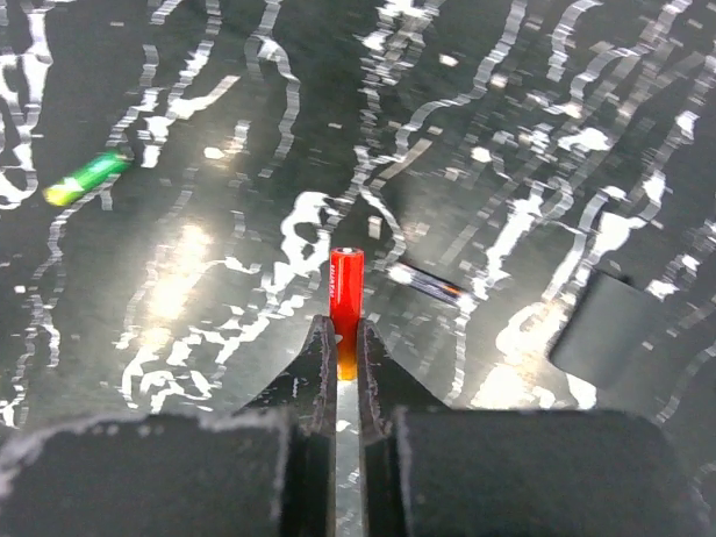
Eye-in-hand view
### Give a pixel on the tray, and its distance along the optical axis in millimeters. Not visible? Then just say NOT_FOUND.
NOT_FOUND

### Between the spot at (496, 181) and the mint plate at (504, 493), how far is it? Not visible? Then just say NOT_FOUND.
NOT_FOUND

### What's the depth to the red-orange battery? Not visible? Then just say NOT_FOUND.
About 139 millimeters from the camera.

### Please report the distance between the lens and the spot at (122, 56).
It's about 226 millimeters away.

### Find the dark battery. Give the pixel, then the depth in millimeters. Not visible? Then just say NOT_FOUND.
(430, 281), 235 millimeters

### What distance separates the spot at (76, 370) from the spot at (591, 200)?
Best guess: 296 millimeters.

